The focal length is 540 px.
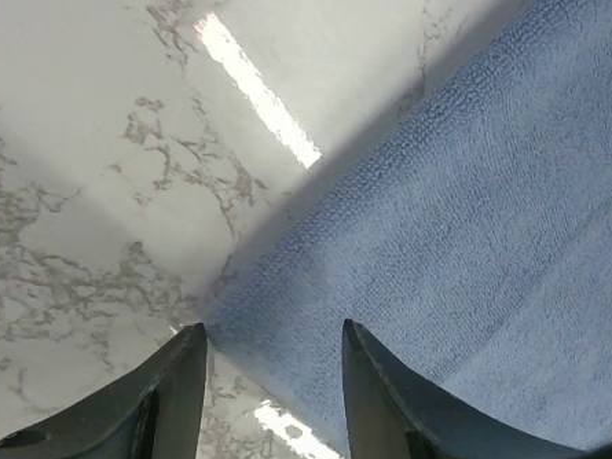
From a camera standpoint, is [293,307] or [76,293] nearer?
[76,293]

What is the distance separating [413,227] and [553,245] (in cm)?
6.9

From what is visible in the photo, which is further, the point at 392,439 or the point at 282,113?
the point at 282,113

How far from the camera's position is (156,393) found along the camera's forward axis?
0.293 ft

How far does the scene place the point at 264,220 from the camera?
159 mm

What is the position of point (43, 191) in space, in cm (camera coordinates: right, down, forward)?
(-6.4, -0.9, 12.8)

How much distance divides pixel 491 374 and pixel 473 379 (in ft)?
0.033

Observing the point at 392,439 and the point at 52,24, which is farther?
the point at 52,24

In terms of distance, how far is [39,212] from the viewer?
129 mm

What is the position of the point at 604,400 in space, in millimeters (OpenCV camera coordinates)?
(145, 84, 263)

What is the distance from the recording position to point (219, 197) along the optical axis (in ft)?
0.493

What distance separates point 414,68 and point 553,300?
11.5cm

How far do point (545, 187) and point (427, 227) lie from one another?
0.171 ft

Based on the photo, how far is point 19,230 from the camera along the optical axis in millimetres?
128

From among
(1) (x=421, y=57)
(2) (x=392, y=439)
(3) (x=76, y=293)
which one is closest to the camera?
(2) (x=392, y=439)

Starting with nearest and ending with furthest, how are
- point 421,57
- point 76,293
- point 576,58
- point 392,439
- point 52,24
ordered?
point 392,439 < point 52,24 < point 76,293 < point 421,57 < point 576,58

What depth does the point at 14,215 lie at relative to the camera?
0.416 feet

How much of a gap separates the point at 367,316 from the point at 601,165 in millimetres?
109

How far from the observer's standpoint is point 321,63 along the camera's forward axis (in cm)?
15.3

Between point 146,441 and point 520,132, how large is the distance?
0.155 m

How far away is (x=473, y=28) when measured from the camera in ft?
0.566

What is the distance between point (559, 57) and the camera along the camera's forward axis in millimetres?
184

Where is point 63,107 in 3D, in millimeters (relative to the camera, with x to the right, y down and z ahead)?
(-57, -29, 125)
